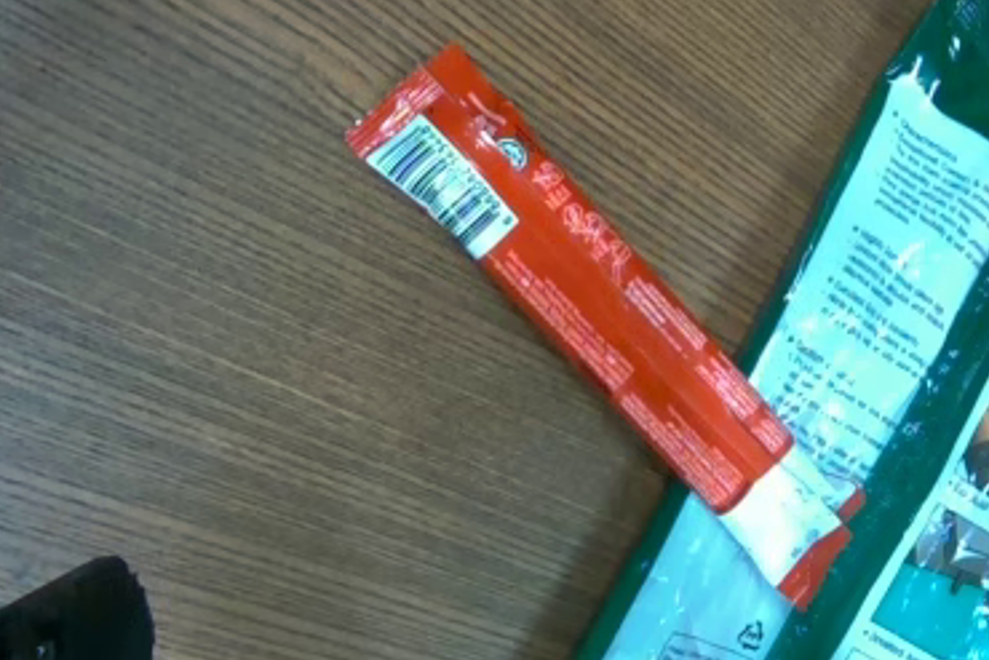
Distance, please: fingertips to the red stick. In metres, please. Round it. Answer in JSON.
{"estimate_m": 0.11}

